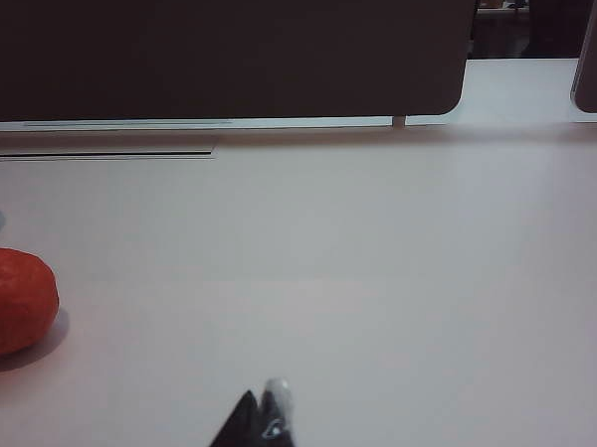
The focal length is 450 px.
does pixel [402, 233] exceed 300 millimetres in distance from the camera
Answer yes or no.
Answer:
Yes
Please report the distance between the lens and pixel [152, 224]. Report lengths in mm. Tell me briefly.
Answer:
Looking through the camera, pixel [152, 224] is about 506 millimetres away.
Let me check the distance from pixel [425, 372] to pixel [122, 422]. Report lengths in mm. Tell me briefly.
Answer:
Pixel [122, 422] lies at a distance from pixel [425, 372] of about 196 millimetres.
